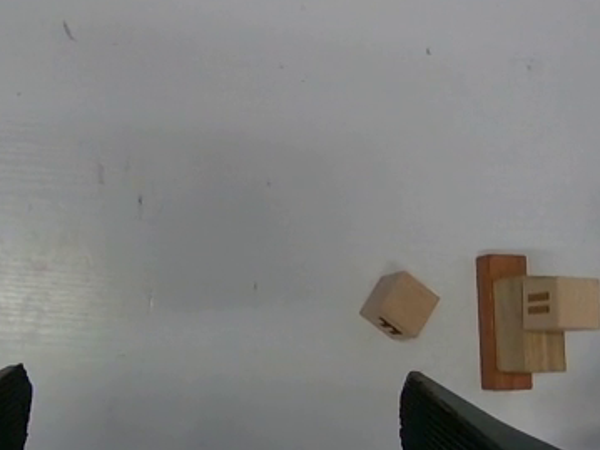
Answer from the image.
> Along the approach vector, what's the offset from the TCP to the small tan cube at x=400, y=305? A rough figure will do.
7 in
> left shift needed to align gripper with the small tan cube at x=400, y=305?
no
